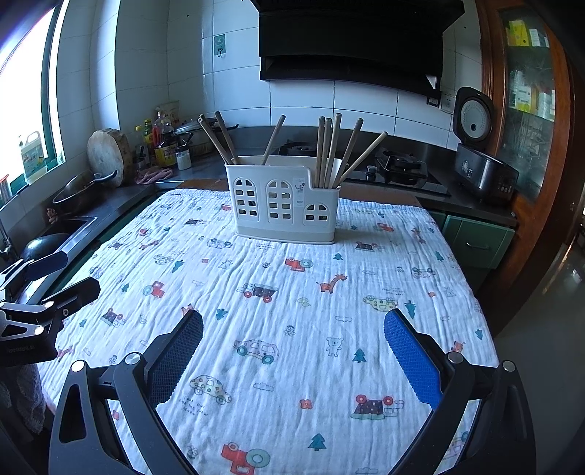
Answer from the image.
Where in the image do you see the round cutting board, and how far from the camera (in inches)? x=108, y=154, 26.3 inches
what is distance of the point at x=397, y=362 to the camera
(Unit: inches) 8.6 inches
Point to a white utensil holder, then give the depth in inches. x=283, y=205, 14.6 inches
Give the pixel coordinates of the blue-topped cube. No blue-topped cube in view, so I can't say.
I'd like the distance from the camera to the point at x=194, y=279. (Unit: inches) 13.1 inches
